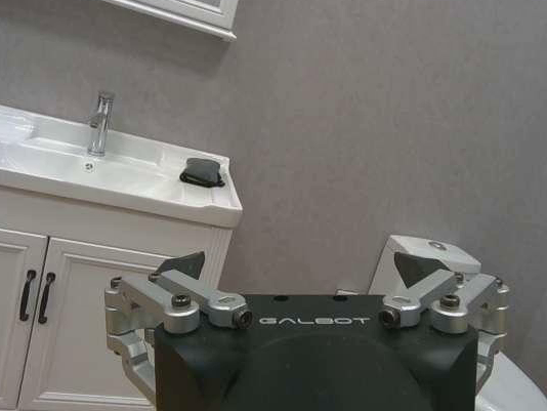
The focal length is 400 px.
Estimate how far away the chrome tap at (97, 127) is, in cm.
118.8
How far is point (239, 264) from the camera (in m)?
1.426
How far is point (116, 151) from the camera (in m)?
1.214
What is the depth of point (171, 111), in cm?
125.2
